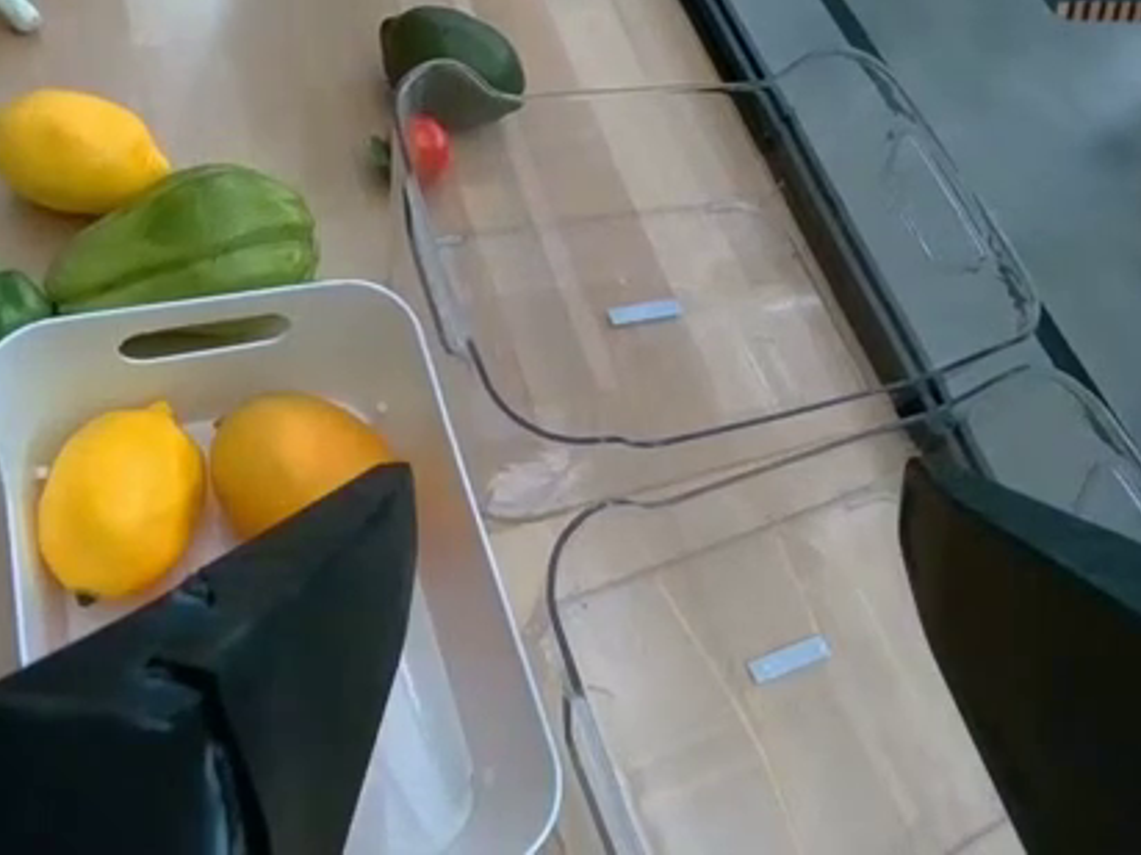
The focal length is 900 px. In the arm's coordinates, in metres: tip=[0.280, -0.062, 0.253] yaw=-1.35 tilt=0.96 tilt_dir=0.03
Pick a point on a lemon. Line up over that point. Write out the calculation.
Lemon: at (117, 502)
Where the gripper would land: (404, 792)
Offset right in the image ≈ -0.107 m
Offset up in the image ≈ 0.075 m
Image right, in the arm's axes = (cos(yaw), sin(yaw)) = (cos(-1.35), sin(-1.35)) = (0.219, -0.976)
Image up, in the arm's axes = (-sin(yaw), cos(yaw)) = (0.976, 0.219)
Move = offset right · image right + offset up · image up = -0.107 · (0.219, -0.976) + 0.075 · (0.976, 0.219) = (0.050, 0.121) m
New position = tip + move = (0.280, -0.062) + (0.050, 0.121) = (0.330, 0.059) m
Distance to move = √(0.050² + 0.121²) = 0.131 m
Lined up to begin with (within 0.02 m)? 0.131 ≥ 0.02, so no
